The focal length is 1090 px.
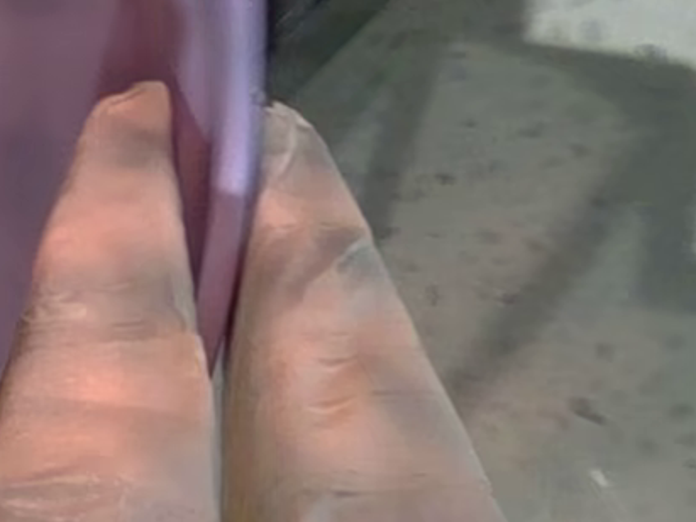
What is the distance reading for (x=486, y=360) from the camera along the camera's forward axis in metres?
0.18

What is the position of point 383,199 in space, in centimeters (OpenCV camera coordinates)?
(0.5, -1.0, 17.9)

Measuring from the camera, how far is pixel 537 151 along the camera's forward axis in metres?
0.17

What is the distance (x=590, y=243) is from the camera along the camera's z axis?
0.577 ft

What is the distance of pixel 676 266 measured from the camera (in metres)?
0.17

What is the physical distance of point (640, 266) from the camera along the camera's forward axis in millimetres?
175

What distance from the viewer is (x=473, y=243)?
178mm

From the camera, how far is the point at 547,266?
0.583 feet

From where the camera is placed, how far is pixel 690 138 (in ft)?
0.56

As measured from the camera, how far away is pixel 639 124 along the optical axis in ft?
0.56
